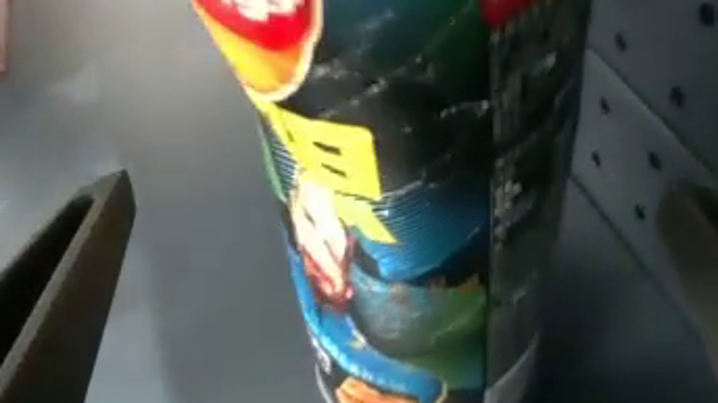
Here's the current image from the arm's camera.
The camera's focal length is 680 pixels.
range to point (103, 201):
0.110 meters
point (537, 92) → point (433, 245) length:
0.031 meters
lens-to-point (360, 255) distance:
0.117 meters
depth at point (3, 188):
0.289 meters
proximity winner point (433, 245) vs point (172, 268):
point (433, 245)
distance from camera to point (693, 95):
0.161 meters
